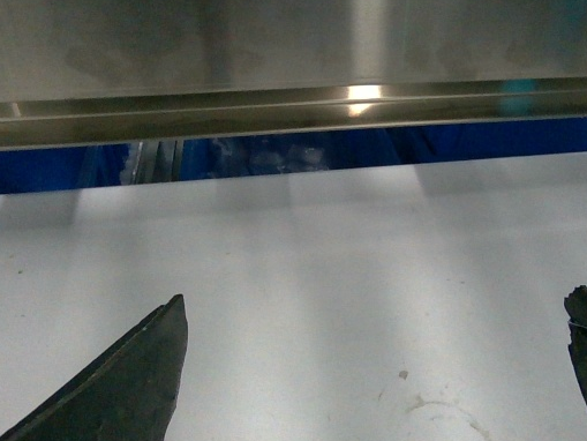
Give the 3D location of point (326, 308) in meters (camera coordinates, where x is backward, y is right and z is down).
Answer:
(-0.307, 0.022, 0.058)

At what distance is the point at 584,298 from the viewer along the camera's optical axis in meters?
0.094

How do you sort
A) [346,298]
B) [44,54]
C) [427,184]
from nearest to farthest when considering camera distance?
1. [44,54]
2. [346,298]
3. [427,184]

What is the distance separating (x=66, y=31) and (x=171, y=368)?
0.203 meters

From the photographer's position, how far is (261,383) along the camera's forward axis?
10.87 inches

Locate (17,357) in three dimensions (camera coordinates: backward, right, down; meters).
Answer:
(-0.289, -0.162, 0.081)

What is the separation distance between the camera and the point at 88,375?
78 mm

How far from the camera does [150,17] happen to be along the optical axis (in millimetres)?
234

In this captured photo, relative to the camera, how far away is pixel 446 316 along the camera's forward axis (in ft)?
0.994

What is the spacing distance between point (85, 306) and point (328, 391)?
163mm

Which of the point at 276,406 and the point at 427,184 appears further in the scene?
the point at 427,184

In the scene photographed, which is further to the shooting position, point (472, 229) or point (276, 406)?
point (472, 229)

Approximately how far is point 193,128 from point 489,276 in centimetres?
22.4

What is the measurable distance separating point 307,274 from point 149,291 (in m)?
0.105

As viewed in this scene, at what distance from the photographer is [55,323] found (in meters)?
0.302

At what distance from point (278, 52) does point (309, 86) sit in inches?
1.07

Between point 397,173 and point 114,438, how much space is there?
33.3cm

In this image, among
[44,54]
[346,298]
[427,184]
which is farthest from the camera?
[427,184]

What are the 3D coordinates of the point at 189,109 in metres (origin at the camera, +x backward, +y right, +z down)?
(-0.283, -0.061, -0.067)

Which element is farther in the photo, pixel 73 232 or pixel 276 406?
pixel 73 232

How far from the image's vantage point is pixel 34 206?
14.21 inches

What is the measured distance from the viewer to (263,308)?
0.307 metres

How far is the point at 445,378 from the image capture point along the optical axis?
0.907ft
